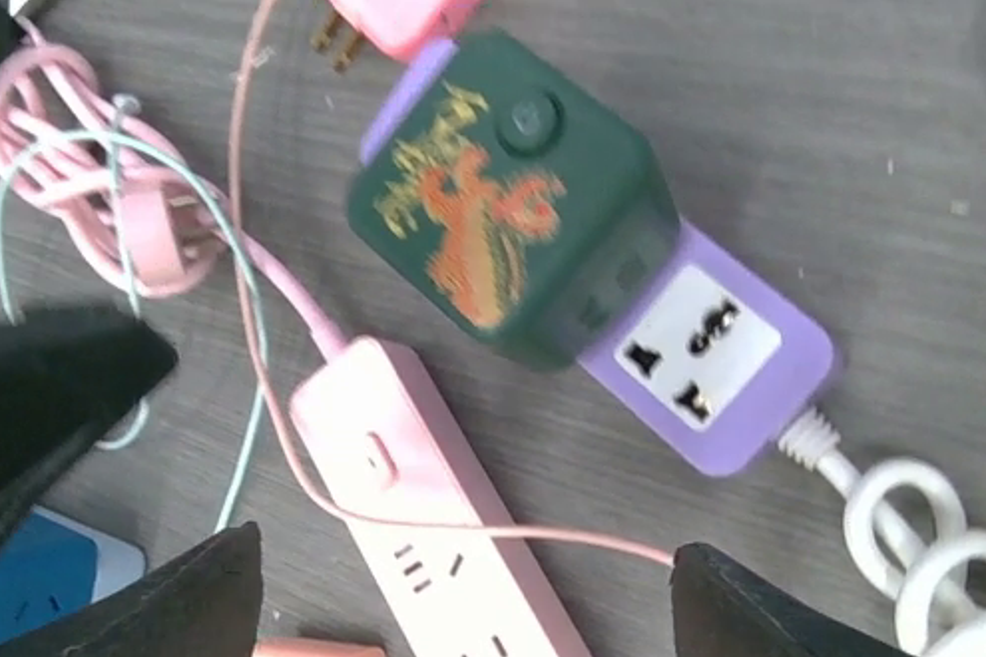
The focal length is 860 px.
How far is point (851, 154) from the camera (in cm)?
24.2
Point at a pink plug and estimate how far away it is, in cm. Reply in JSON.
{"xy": [409, 26], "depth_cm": 28.5}
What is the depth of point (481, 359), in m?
0.294
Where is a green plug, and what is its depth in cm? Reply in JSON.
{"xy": [508, 196], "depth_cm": 18.6}
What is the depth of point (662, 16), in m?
0.264
